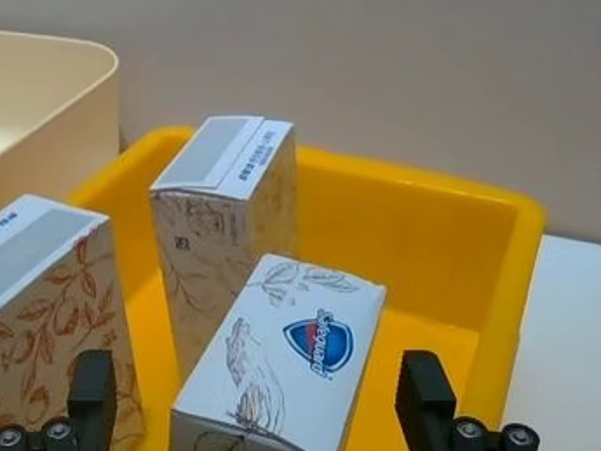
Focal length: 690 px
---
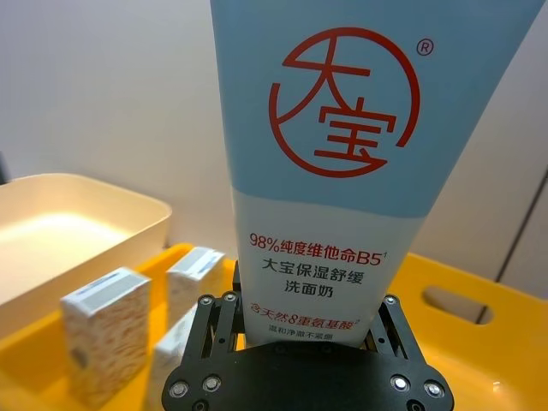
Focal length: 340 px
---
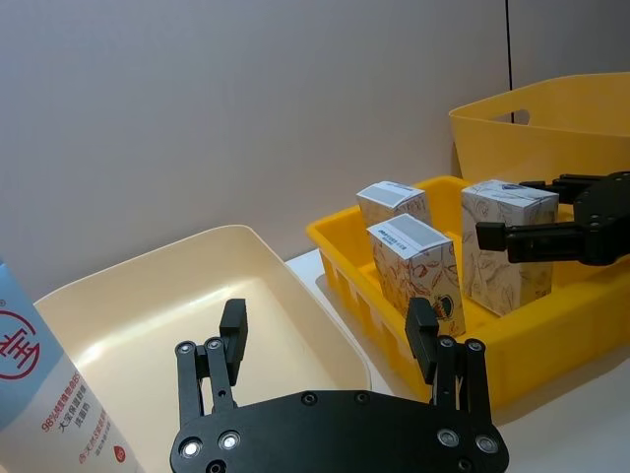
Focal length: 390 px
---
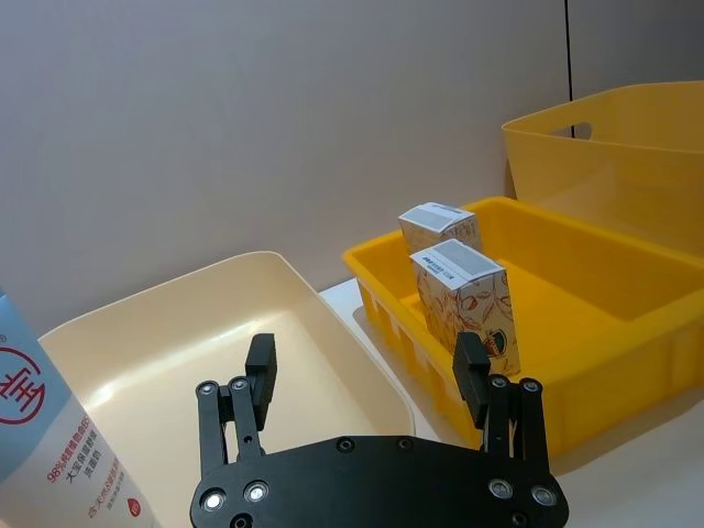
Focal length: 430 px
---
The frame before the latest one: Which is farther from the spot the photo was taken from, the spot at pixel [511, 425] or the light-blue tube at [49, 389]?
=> the spot at pixel [511, 425]
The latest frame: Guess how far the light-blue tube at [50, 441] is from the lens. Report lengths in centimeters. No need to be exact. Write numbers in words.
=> twenty centimetres
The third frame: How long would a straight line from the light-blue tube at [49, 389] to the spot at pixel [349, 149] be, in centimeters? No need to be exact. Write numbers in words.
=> forty centimetres
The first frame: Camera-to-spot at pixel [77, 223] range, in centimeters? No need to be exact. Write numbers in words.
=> twenty centimetres
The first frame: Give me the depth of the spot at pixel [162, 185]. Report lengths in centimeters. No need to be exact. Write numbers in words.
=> twenty-two centimetres
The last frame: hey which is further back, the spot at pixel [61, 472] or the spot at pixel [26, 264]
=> the spot at pixel [26, 264]
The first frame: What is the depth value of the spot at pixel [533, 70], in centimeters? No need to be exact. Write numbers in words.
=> thirty-six centimetres
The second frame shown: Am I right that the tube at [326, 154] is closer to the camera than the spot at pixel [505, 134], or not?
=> yes
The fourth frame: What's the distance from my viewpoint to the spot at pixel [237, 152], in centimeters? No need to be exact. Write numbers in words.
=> forty-three centimetres
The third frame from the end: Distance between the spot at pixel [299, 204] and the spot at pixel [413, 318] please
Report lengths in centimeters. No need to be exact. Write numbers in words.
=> forty-one centimetres
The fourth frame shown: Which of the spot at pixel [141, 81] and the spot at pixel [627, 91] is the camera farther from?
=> the spot at pixel [627, 91]
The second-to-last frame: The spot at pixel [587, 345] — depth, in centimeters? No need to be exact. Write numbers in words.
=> twenty-five centimetres
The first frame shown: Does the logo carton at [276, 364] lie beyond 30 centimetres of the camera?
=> no
